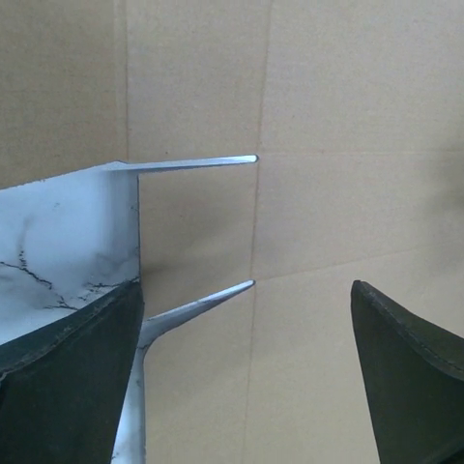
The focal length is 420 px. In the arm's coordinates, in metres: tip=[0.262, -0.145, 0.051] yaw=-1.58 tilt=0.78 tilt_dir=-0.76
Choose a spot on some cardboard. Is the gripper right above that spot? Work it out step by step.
Cardboard: at (375, 92)
Going straight down, the gripper lands at: (199, 256)
Error right in the picture ~ 0.095 m
Error up in the picture ~ 0.067 m
Picture right, in the arm's axes = (cos(yaw), sin(yaw)) = (cos(-1.58), sin(-1.58)) = (-0.009, -1.000)
Picture up, in the arm's axes = (-sin(yaw), cos(yaw)) = (1.000, -0.009)
Move = error right * picture right + error up * picture up = 0.095 * (-0.009, -1.000) + 0.067 * (1.000, -0.009) = (0.066, -0.096) m
Goal = tip + move = (0.262, -0.145) + (0.066, -0.096) = (0.328, -0.241) m
Distance to move = sqrt(0.066**2 + (-0.096)**2) = 0.116 m
Lined up (within 0.02 m)? 0.116 >= 0.02, so no
